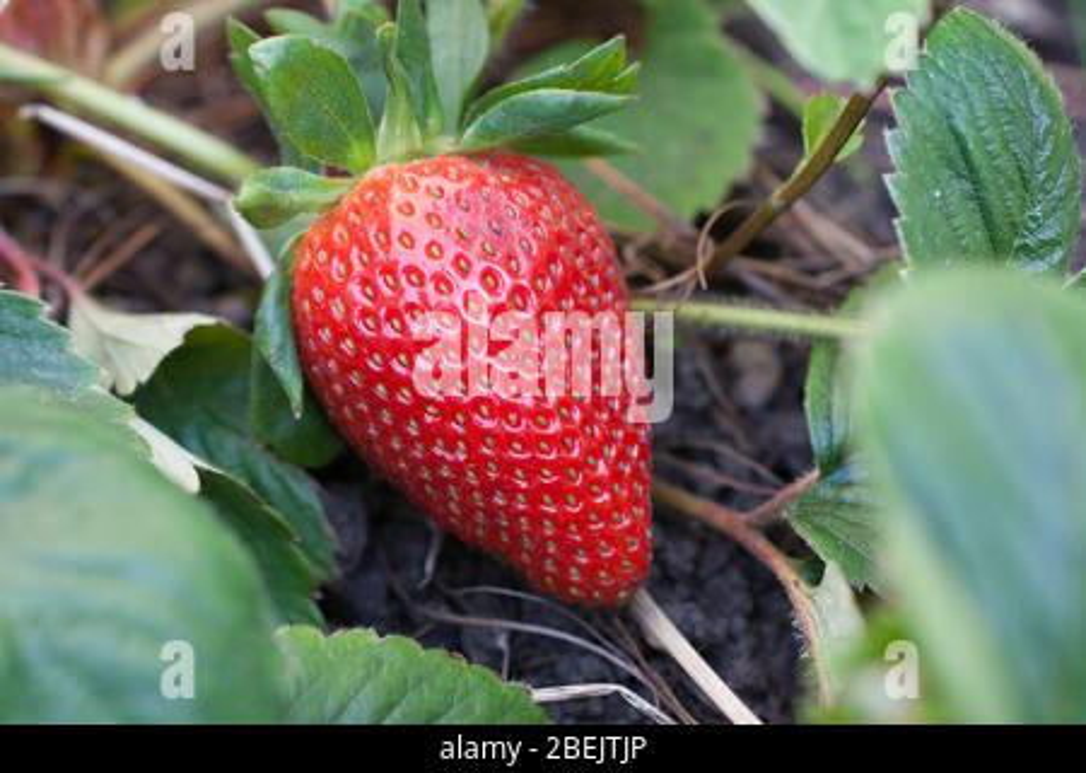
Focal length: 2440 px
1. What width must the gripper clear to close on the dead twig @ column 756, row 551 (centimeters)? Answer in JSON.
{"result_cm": 0.2}
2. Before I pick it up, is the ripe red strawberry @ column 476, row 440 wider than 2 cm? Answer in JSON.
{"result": true}
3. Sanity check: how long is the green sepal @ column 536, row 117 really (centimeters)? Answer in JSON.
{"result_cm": 1.6}
